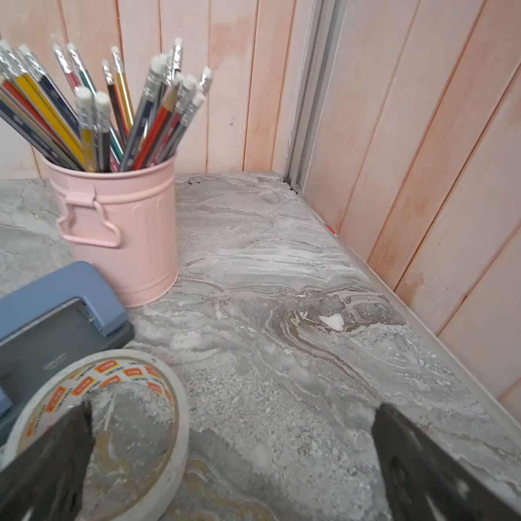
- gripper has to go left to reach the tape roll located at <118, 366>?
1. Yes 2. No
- 1
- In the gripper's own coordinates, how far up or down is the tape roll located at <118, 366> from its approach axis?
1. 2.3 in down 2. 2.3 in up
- 1
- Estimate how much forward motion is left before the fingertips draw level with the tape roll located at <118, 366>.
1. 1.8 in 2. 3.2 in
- 2
